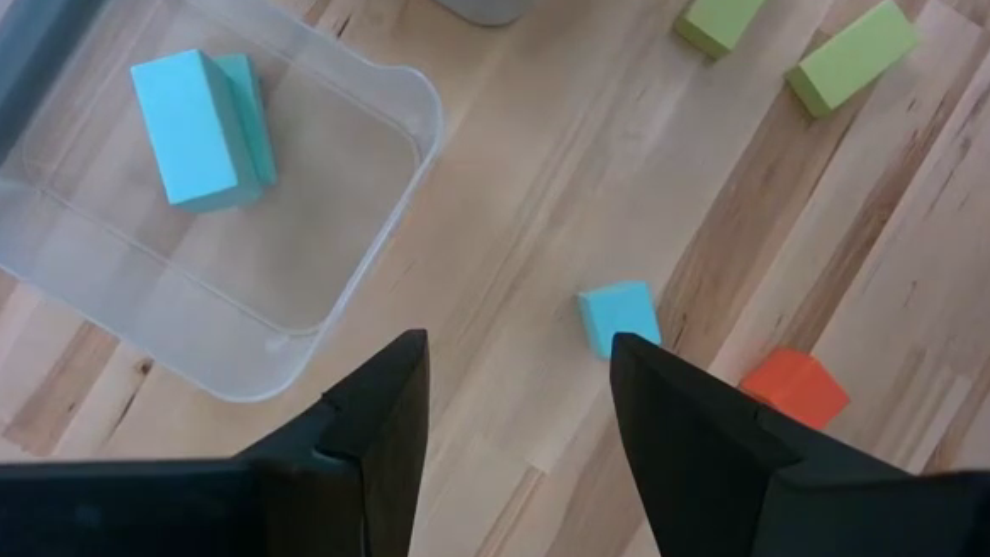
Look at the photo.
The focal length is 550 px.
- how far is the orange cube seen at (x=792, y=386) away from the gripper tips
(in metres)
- The fingertips are 0.205 meters from the orange cube seen at (x=792, y=386).
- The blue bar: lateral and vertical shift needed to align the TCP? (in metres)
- Jog 0.127 meters left and 0.033 meters up.
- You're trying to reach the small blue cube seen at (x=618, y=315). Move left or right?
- My answer: right.
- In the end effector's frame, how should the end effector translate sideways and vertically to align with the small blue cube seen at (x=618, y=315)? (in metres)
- In gripper coordinates, pointing the fingers straight at the small blue cube seen at (x=618, y=315) calls for a shift of 0.051 meters right and 0.053 meters down.
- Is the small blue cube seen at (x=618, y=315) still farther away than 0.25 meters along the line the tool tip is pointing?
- No
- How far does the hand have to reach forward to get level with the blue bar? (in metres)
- 0.131 meters ahead.
